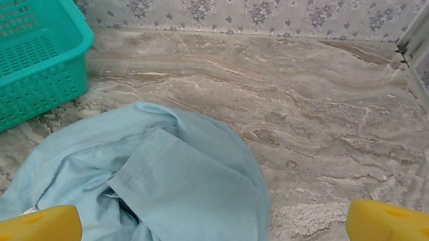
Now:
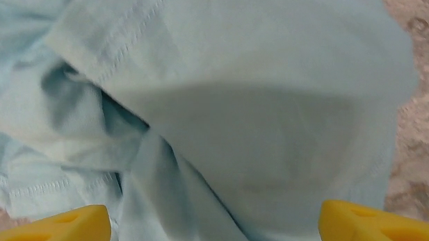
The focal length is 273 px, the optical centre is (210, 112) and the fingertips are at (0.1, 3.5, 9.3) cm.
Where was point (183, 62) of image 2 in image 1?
[159, 189]
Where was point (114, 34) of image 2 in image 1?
[134, 179]
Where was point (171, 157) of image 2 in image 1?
[150, 238]
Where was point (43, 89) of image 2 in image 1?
[97, 201]
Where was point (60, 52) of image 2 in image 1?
[112, 185]
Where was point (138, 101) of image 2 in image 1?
[139, 205]
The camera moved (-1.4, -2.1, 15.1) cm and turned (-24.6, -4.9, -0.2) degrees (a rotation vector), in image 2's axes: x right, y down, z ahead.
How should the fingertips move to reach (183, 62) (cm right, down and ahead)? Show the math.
In image 1: (159, 189)
Lens distortion: small
With the camera's turn undone = (159, 189) rotated by (24.6, 4.9, 0.2) degrees = (184, 69)
Disparity in y = 69 - 62 = 7 px, too small to triangulate
Depth by eye ≈ 9.4 cm
Right of the camera = (x - centre x) × depth / focal length = (183 - 210) × 9.4 / 273 = -0.9 cm
Down from the camera = (y - centre y) × depth / focal length = (62 - 112) × 9.4 / 273 = -1.7 cm
Offset = (right, down, depth) - fingertips = (-0.9, -1.7, 9.4) - (0.1, 3.5, 9.3) = (-1.0, -5.2, 0.1) cm
Between the fingers? no
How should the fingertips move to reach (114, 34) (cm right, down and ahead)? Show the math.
In image 1: (134, 179)
Lens distortion: small
With the camera's turn undone = (134, 179) rotated by (24.6, 4.9, 0.2) degrees = (160, 59)
Disparity in x = 160 - 114 = 46 px
Pixels from centre = 160 - 210 = -50 px
Depth = (focal length × move right - pixels from centre × move ahead) / disparity = (273 × (-1.4) - (-50) × 15.1) / 46 = (-382.2 - (-755)) / 46 = 372.8 / 46 = 8.1 cm
Right of the camera = (x - centre x) × depth / focal length = (114 - 210) × 8.1 / 273 = -2.8 cm
Down from the camera = (y - centre y) × depth / focal length = (34 - 112) × 8.1 / 273 = -2.3 cm
Offset = (right, down, depth) - fingertips = (-2.8, -2.3, 8.1) - (0.1, 3.5, 9.3) = (-2.9, -5.8, -1.2) cm
Between the fingers? no
